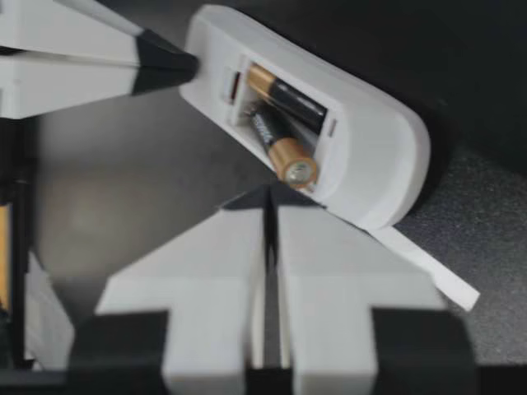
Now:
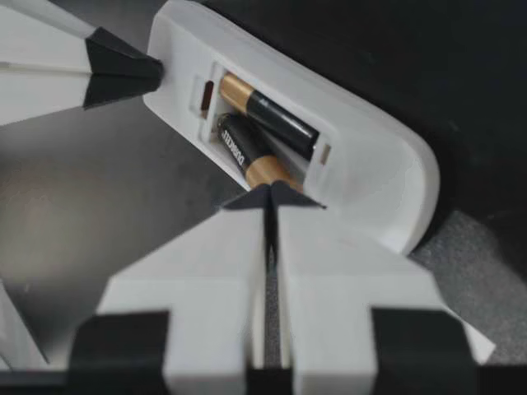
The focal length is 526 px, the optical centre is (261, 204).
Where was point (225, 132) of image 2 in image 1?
[252, 118]
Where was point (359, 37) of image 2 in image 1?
[365, 31]
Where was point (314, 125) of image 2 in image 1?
[324, 103]
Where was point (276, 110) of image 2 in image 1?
[292, 93]
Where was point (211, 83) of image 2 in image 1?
[239, 73]
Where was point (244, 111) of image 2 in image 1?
[267, 97]
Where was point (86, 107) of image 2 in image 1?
[132, 95]
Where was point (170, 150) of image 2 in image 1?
[203, 140]
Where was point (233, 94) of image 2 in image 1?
[258, 82]
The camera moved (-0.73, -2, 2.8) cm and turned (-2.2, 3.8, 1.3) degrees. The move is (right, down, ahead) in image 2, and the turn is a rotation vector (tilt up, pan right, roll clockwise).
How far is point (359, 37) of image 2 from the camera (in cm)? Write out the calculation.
Same point in image 1: (365, 31)
Lens distortion: small
Corrected for the turn = (365, 31) rotated by (2.2, -3.8, -1.3) degrees = (326, 8)
Parallax in x = 326 - 359 = -33 px
Pixels from centre = 326 - 261 = 65 px
Depth = (focal length · move right - pixels from centre · move ahead) / parallax = (526 · (-0.73) - 65 · 2.8) / (-33) = (-383.98 - 182) / (-33) = -565.98 / (-33) = 17.2 cm
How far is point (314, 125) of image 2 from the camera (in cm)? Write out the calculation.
Same point in image 1: (324, 103)
Lens distortion: small
Corrected for the turn = (324, 103) rotated by (2.2, -3.8, -1.3) degrees = (287, 81)
Parallax in y = 81 - 125 = -44 px
Pixels from centre = 81 - 204 = -123 px
Depth = (focal length · move down - pixels from centre · move ahead) / parallax = (526 · (-2) - (-123) · 2.8) / (-44) = (-1052 - (-344.4)) / (-44) = -707.6 / (-44) = 16.1 cm
